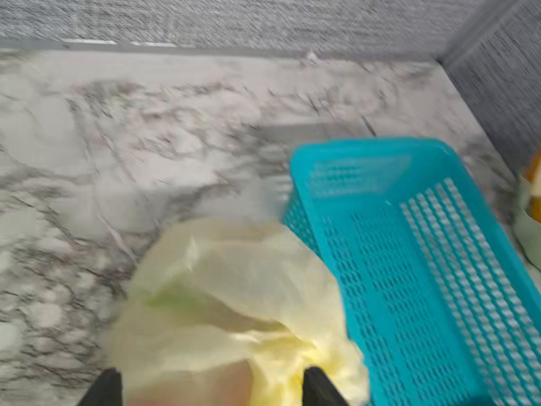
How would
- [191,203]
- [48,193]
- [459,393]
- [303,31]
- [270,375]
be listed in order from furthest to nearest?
[303,31]
[459,393]
[191,203]
[48,193]
[270,375]

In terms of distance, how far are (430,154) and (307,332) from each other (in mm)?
364

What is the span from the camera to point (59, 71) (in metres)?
0.414

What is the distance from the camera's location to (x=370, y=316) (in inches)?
18.63

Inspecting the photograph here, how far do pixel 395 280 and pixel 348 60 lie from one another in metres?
0.397

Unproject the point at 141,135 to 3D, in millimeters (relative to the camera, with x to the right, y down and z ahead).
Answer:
(-170, -83, 431)

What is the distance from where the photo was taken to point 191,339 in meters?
0.240

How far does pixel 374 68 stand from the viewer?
2.368 ft

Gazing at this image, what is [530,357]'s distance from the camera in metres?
0.459

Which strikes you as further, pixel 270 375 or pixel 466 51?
pixel 466 51

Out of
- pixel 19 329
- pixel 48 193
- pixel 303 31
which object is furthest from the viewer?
pixel 303 31

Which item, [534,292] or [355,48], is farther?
[355,48]

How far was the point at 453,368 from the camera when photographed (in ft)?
1.619

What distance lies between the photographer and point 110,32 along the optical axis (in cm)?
47.9

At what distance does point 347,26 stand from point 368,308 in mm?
478

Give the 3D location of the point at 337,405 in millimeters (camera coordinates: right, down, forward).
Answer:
(14, 42, 85)

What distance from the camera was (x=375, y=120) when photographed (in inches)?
25.70

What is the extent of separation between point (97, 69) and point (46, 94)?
0.079 meters

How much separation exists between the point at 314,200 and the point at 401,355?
0.662 ft

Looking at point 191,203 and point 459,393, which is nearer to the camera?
point 191,203

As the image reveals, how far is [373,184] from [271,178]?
15.0 cm

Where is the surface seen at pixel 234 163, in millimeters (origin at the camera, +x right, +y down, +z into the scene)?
(-52, -51, 480)

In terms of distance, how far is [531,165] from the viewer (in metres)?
0.641
